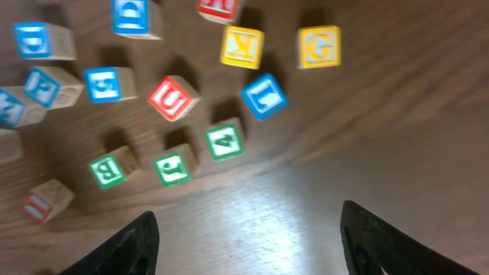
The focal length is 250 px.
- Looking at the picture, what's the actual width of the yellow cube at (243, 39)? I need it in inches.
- 1.3 inches
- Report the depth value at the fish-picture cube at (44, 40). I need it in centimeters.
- 21.8 centimeters
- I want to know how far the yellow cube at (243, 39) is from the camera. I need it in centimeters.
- 20.2 centimeters
